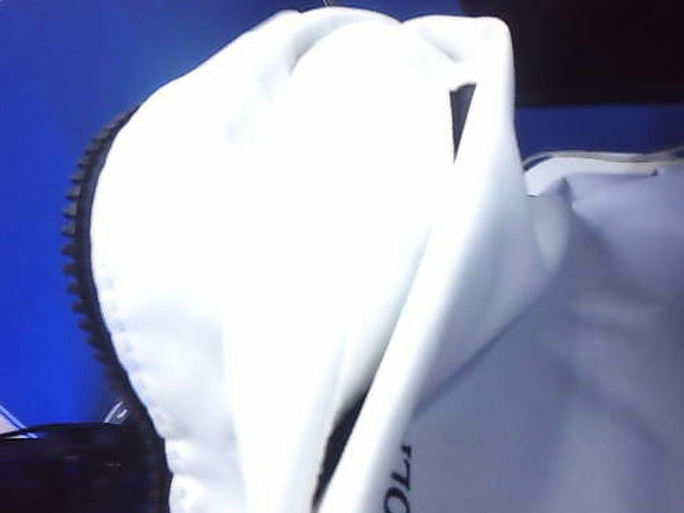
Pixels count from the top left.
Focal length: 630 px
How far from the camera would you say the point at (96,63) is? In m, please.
0.635 m
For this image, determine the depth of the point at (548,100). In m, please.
0.454 m
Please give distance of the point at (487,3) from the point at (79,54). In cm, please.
40.8 cm
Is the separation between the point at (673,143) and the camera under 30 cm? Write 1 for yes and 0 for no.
0
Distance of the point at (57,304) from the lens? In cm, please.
65.4 cm
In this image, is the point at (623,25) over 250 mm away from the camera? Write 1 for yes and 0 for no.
1
